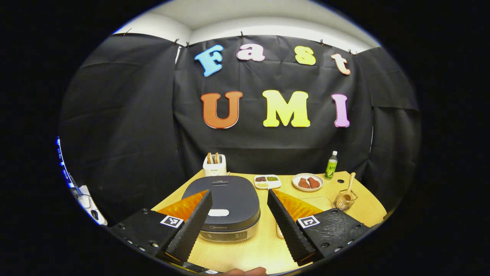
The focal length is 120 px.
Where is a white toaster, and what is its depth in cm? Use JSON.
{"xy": [214, 165], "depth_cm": 56.2}
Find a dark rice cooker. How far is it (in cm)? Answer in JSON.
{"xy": [226, 207], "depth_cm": 22.6}
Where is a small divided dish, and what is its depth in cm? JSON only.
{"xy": [267, 181], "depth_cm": 66.3}
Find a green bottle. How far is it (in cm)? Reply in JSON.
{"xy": [331, 165], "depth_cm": 58.5}
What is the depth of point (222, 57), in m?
0.78
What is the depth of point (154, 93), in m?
0.64
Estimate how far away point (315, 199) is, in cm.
44.2
